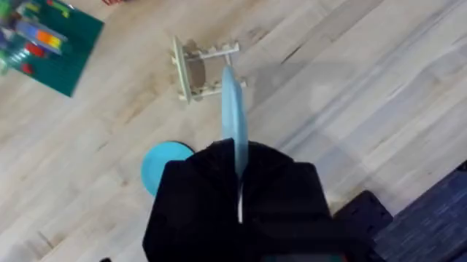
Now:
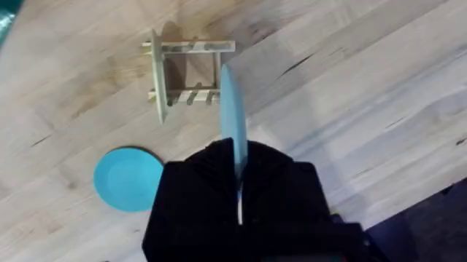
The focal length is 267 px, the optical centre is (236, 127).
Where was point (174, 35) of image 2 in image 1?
[192, 47]
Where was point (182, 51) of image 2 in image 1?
[200, 57]
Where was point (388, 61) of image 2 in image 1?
[371, 37]
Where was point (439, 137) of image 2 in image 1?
[448, 97]
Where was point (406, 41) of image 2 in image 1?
[381, 19]
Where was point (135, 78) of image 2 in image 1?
[168, 85]
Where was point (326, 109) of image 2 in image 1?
[327, 87]
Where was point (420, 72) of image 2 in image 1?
[404, 41]
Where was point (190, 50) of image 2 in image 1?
[206, 55]
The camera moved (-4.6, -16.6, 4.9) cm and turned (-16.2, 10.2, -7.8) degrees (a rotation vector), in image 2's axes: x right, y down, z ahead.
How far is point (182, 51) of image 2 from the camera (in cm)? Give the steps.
Match in image 1: (200, 57)
Lens distortion: small
With the camera's turn undone = (200, 57) rotated by (16.2, -10.2, 7.8) degrees = (159, -47)
Disparity in y = -47 − 51 = -98 px
Pixels from centre = -47 − 127 = -174 px
Depth = (focal length × move down − pixels from centre × move ahead) ÷ disparity = (267 × (-16.6) − (-174) × 4.9) ÷ (-98) = (-4432.2 − (-852.6)) ÷ (-98) = -3579.6 ÷ (-98) = 36.5 cm
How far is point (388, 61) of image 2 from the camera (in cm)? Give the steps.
Match in image 1: (371, 37)
Lens distortion: small
With the camera's turn undone = (371, 37) rotated by (16.2, -10.2, 7.8) degrees = (346, -28)
Disparity in y = -28 − 61 = -89 px
Pixels from centre = -28 − 127 = -155 px
Depth = (focal length × move down − pixels from centre × move ahead) ÷ disparity = (267 × (-16.6) − (-155) × 4.9) ÷ (-89) = (-4432.2 − (-759.5)) ÷ (-89) = -3672.7 ÷ (-89) = 41.3 cm
